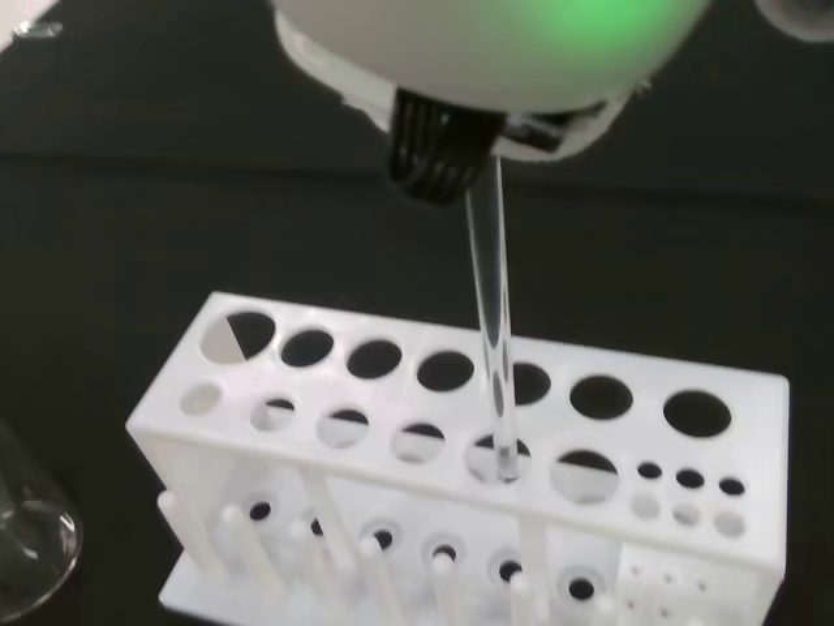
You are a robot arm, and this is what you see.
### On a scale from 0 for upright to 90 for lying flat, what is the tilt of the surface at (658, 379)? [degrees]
89

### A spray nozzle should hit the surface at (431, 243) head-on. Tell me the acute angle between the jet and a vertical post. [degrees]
0

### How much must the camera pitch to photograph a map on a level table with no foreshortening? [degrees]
44

